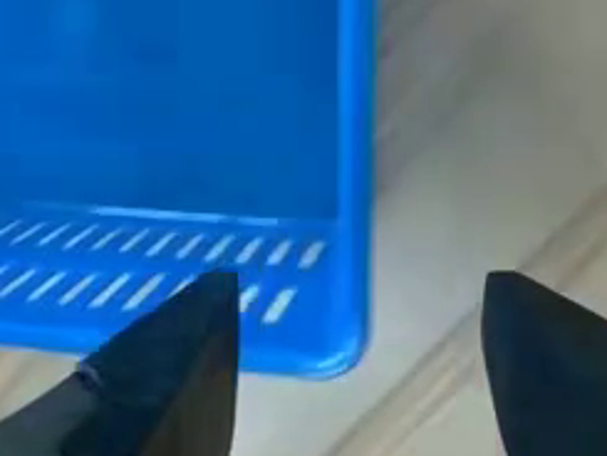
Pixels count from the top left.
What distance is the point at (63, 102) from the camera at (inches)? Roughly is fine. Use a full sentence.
The point at (63, 102) has a depth from the camera of 8 in.

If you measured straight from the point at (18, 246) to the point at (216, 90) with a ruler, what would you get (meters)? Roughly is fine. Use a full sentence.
Taking depth into account, the point at (18, 246) and the point at (216, 90) are 0.06 m apart.

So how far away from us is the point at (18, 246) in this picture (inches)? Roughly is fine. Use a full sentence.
From the lens, the point at (18, 246) is about 8 in away.

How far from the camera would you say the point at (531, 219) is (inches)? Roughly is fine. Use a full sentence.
Seen from the camera, the point at (531, 219) lies at a depth of 7 in.

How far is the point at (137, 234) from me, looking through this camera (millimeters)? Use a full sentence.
Seen from the camera, the point at (137, 234) lies at a depth of 197 mm.

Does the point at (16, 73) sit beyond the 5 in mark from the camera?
Yes.

